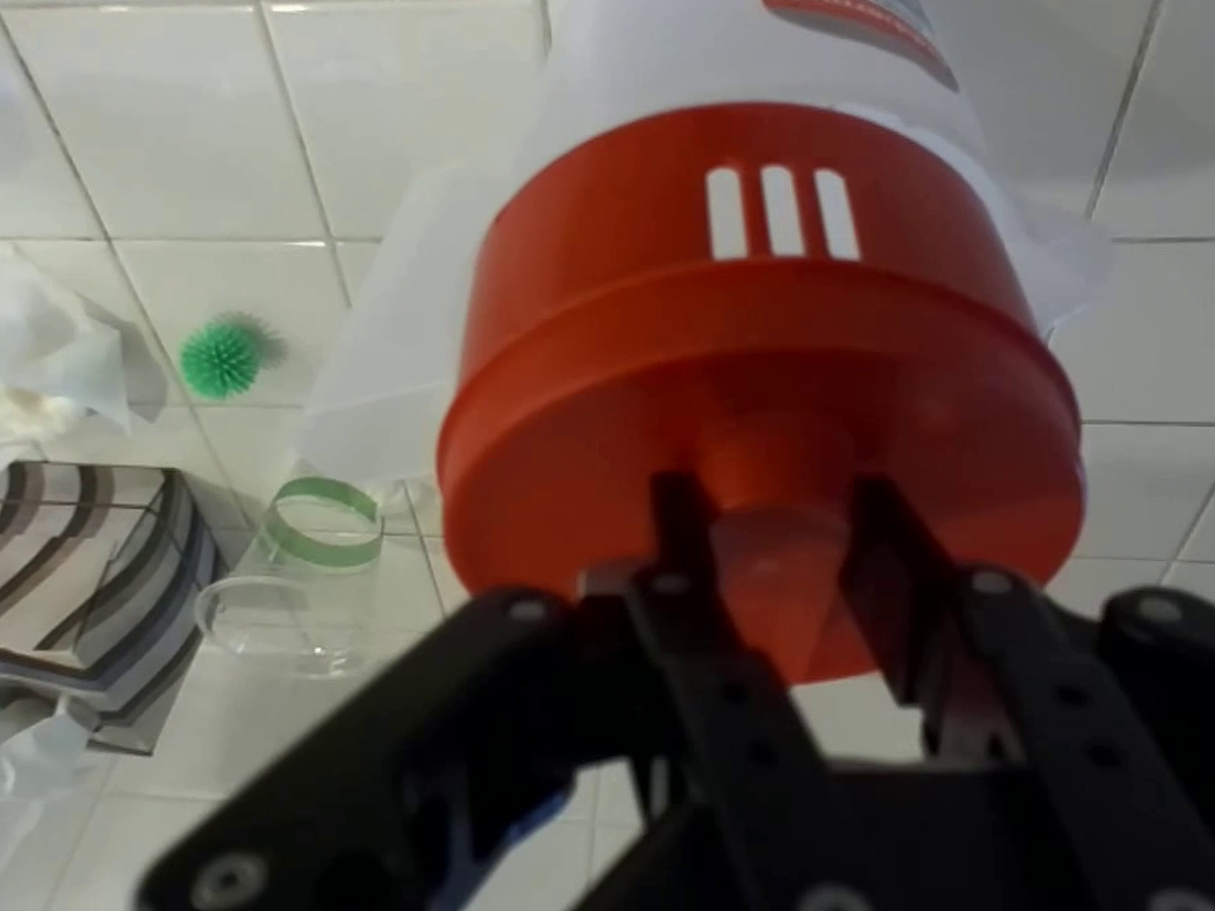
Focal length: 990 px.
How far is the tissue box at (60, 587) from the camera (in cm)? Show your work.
Actual size ≈ 13.5 cm
Opposite edges: (23, 686), (107, 466)
Size in the image = √((107 - 23)² + (686 - 466)²) = 235 px
Distance = focal length × actual size / size in the image = 990 × 13.5 / 235 = 56.9 cm
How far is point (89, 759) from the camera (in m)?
0.550
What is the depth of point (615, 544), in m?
0.172
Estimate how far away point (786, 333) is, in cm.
14.4
